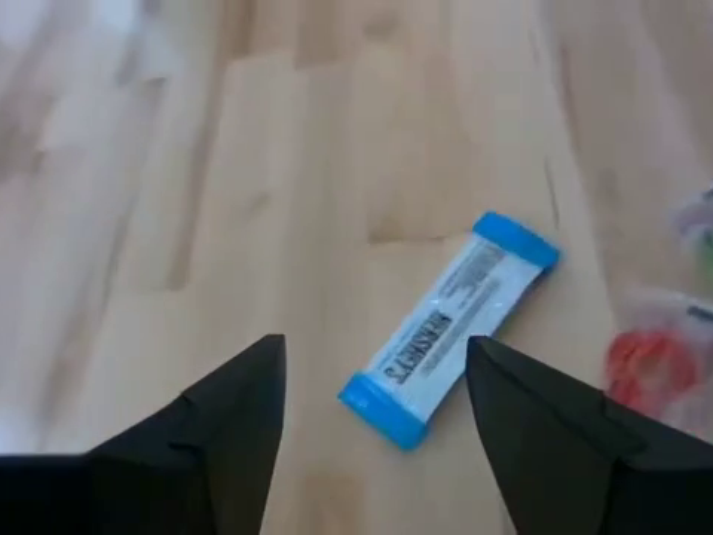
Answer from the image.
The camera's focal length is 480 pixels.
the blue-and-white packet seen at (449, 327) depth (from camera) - 17 cm
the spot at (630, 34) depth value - 23 cm
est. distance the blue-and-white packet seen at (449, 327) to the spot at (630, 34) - 17 cm
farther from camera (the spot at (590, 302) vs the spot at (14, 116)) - the spot at (14, 116)
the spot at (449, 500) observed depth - 16 cm
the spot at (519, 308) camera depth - 18 cm
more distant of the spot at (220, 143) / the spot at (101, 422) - the spot at (220, 143)
